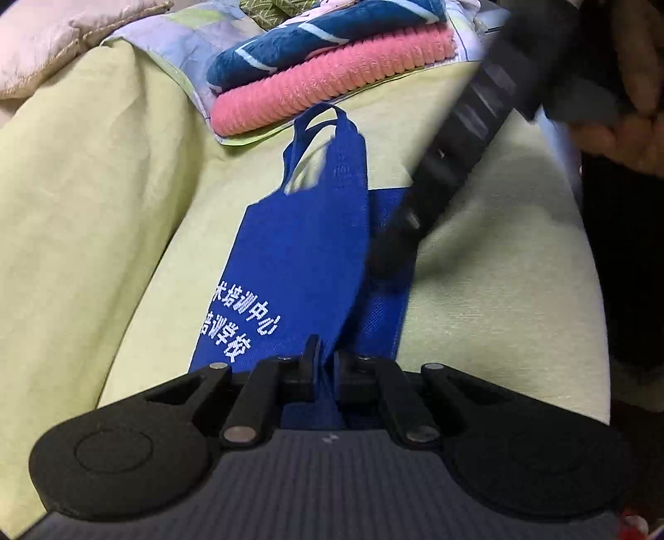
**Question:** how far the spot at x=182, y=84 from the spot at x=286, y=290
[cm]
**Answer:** Roughly 57.3 cm.

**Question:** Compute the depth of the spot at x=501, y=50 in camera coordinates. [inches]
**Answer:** Roughly 2.7 in.

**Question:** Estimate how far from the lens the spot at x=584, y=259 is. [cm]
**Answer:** Roughly 12.1 cm.

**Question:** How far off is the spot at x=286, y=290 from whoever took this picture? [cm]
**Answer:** Roughly 18.0 cm.

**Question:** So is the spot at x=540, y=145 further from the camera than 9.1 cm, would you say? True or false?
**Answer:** True.

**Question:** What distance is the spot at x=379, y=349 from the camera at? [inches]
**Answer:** Roughly 6.1 in.

